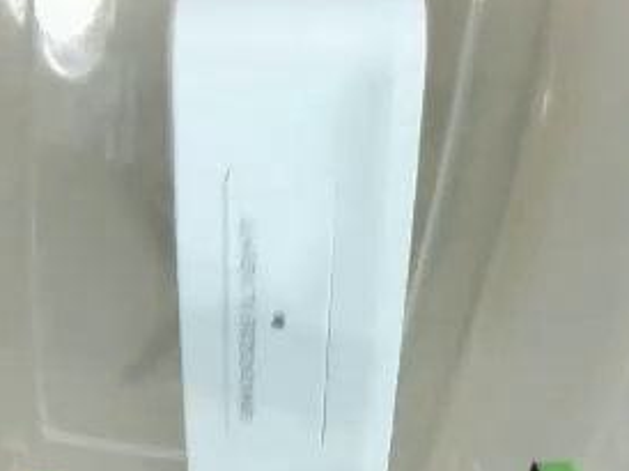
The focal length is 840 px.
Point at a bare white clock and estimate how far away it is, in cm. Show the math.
Pixel: (294, 244)
Opposite edges: (175, 245), (409, 245)
Size in the image = 409 − 175 = 234 px
Physical size ≈ 4.7 cm
Depth = focal length × physical size ÷ size in the image = 840 × 4.7 ÷ 234 = 16.9 cm
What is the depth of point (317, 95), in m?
0.154
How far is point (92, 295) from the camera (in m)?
0.252
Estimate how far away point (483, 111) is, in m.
0.228
